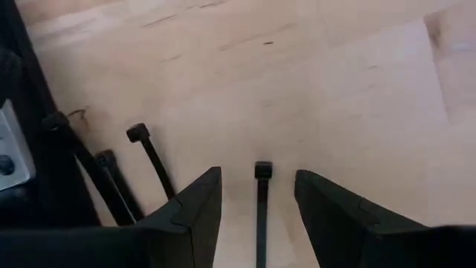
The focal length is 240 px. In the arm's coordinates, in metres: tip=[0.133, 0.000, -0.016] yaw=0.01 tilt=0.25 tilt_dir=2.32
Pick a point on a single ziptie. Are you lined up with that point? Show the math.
Single ziptie: pixel (262, 205)
Going straight down, the gripper lands at: (262, 178)
Gap right in the picture ≈ 0.001 m
Gap up in the picture ≈ -0.010 m
Picture right, in the arm's axes = (cos(yaw), sin(yaw)) = (cos(0.01), sin(0.01)) = (1.000, 0.010)
Picture up, in the arm's axes = (-sin(yaw), cos(yaw)) = (-0.010, 1.000)
Move = gap right · picture right + gap up · picture up = 0.001 · (1.000, 0.010) + (-0.010) · (-0.010, 1.000) = (0.001, -0.010) m
Target = tip + move = (0.133, 0.000) + (0.001, -0.010) = (0.134, -0.010) m
Length of the move = √(0.001² + (-0.010)²) = 0.010 m
Lined up (within 0.02 m)? 0.010 < 0.02, so yes
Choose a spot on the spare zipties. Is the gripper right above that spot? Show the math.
Spare zipties: pixel (120, 182)
Going straight down, the gripper lands at: (262, 178)
Gap right in the picture ≈ -0.068 m
Gap up in the picture ≈ -0.004 m
Picture right, in the arm's axes = (cos(yaw), sin(yaw)) = (cos(0.01), sin(0.01)) = (1.000, 0.010)
Picture up, in the arm's axes = (-sin(yaw), cos(yaw)) = (-0.010, 1.000)
Move = gap right · picture right + gap up · picture up = -0.068 · (1.000, 0.010) + (-0.004) · (-0.010, 1.000) = (-0.068, -0.005) m
Target = tip + move = (0.133, 0.000) + (-0.068, -0.005) = (0.065, -0.005) m
Length of the move = √((-0.068)² + (-0.005)²) = 0.068 m
Lined up (within 0.02 m)? 0.068 ≥ 0.02, so no
